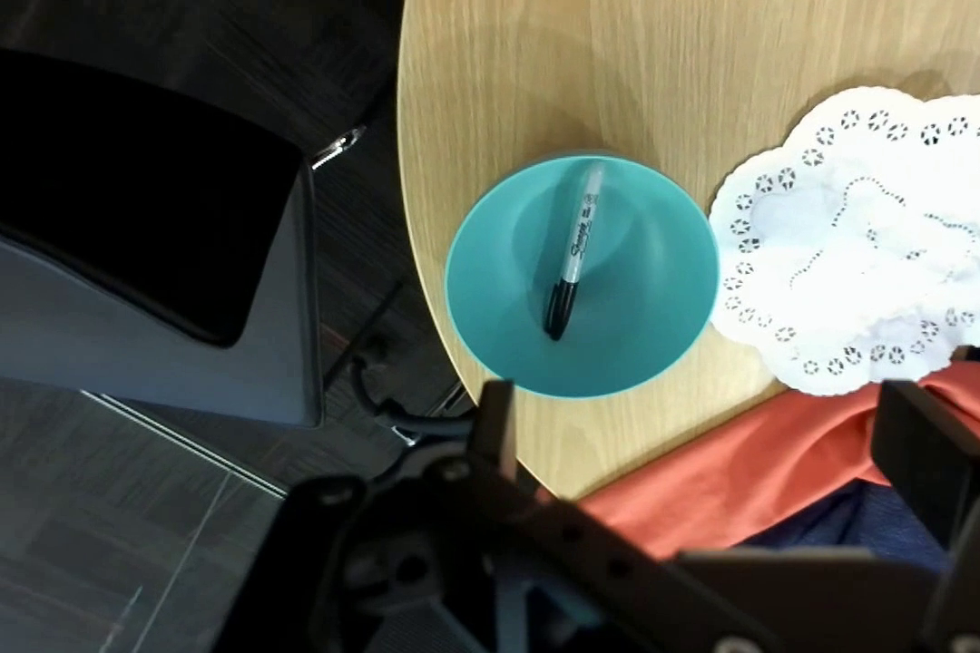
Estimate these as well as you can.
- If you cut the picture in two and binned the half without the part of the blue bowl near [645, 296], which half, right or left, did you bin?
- left
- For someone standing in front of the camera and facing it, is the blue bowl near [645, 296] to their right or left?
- left
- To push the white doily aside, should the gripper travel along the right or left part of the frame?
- right
